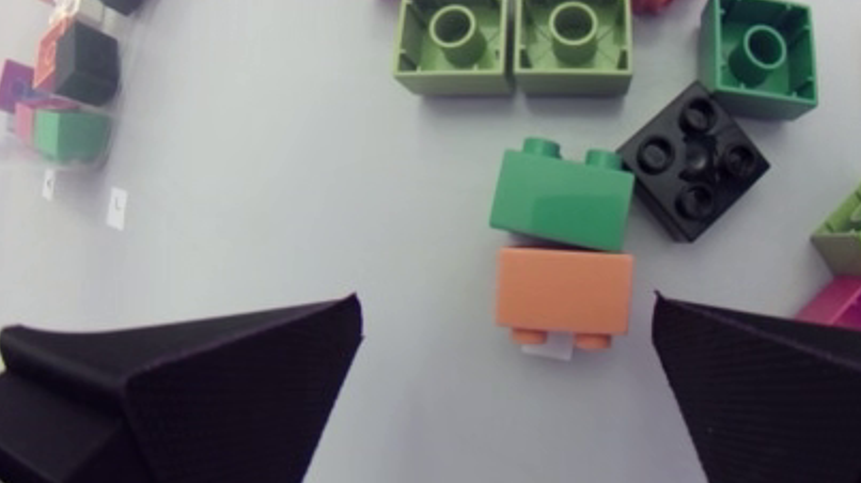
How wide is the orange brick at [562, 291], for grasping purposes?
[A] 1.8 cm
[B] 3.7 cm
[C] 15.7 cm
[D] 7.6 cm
[A]
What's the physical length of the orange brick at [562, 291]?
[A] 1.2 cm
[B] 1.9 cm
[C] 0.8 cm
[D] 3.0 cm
[D]
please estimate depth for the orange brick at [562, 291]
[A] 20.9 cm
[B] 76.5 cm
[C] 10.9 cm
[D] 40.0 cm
[C]
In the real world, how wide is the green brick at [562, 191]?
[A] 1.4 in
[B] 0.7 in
[B]
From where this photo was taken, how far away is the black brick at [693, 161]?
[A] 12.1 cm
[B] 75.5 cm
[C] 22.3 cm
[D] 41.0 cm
[A]
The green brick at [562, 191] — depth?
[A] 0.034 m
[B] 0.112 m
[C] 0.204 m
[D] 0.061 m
[B]
